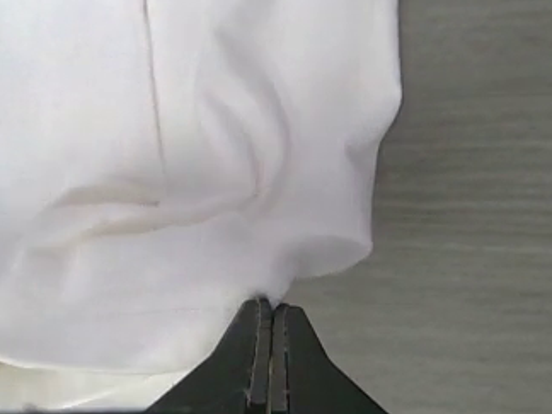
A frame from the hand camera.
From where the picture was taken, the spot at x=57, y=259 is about 0.242 m away.
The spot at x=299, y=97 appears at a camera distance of 0.244 m.
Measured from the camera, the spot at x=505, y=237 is 0.242 m away.
